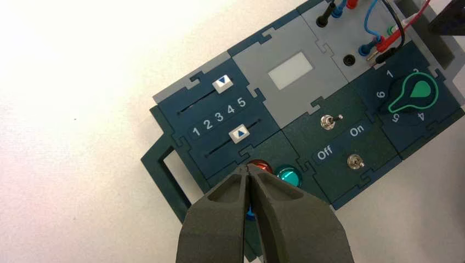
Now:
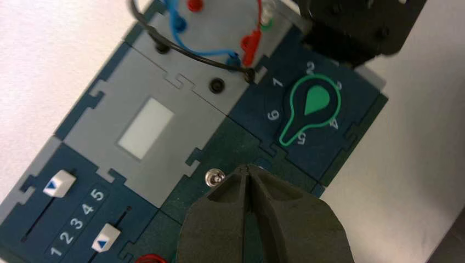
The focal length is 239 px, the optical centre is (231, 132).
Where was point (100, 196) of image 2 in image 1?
[243, 104]
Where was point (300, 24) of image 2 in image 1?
[416, 42]
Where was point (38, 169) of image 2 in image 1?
[207, 69]
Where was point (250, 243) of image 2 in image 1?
[336, 180]
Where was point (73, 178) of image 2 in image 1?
[231, 84]
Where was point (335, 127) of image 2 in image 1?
[422, 119]
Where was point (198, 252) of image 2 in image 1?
on the gripper
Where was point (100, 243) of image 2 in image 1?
[239, 132]
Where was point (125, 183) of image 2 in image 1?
[264, 102]
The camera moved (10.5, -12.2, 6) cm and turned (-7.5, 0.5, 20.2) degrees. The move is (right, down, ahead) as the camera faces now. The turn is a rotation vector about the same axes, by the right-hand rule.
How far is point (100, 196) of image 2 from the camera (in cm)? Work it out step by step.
In image 1: (243, 104)
Lens distortion: small
With the camera's turn undone = (243, 104) rotated by (7.5, -0.5, -20.2) degrees = (225, 70)
Shift in y = 70 − 196 = -126 px
Pixels from centre = 70 − 132 = -62 px
Depth = (focal length × move down − pixels from centre × move ahead) ÷ shift = (239 × (-12.2) − (-62) × 6) ÷ (-126) = (-2915.8 − (-372)) ÷ (-126) = -2543.8 ÷ (-126) = 20.2 cm
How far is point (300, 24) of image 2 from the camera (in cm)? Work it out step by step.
In image 1: (416, 42)
Lens distortion: small
With the camera's turn undone = (416, 42) rotated by (7.5, -0.5, -20.2) degrees = (376, -59)
Shift in y = -59 − 24 = -83 px
Pixels from centre = -59 − 132 = -191 px
Depth = (focal length × move down − pixels from centre × move ahead) ÷ shift = (239 × (-12.2) − (-191) × 6) ÷ (-83) = (-2915.8 − (-1146)) ÷ (-83) = -1769.8 ÷ (-83) = 21.3 cm
